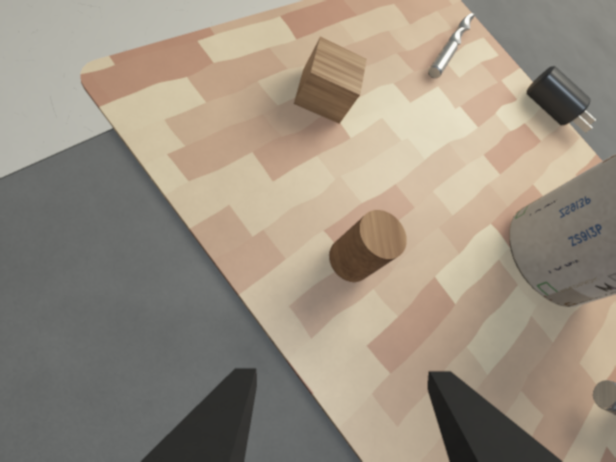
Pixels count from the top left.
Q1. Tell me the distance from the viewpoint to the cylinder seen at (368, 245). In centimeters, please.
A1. 21.7

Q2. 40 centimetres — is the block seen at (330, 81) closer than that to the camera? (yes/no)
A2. yes

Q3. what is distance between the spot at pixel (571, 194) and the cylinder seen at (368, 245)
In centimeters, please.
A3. 13.6

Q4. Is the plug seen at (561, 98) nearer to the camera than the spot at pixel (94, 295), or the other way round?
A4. spot at pixel (94, 295)

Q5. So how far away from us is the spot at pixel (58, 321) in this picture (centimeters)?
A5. 18.9

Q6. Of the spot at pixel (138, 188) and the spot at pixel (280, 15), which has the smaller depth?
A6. spot at pixel (138, 188)

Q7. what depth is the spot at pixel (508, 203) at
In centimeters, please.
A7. 32.3

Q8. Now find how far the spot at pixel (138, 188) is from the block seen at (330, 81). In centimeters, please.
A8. 12.3

